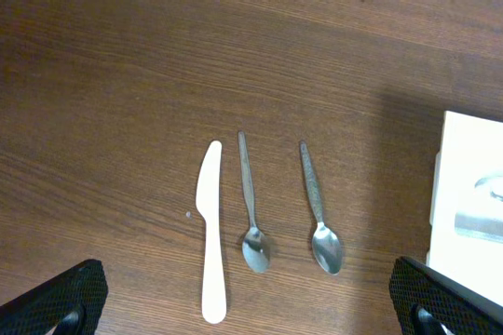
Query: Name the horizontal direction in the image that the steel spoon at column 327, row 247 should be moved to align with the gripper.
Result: left
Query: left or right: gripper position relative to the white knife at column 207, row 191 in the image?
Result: right
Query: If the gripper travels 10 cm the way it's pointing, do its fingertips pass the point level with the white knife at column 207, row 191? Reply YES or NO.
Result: NO
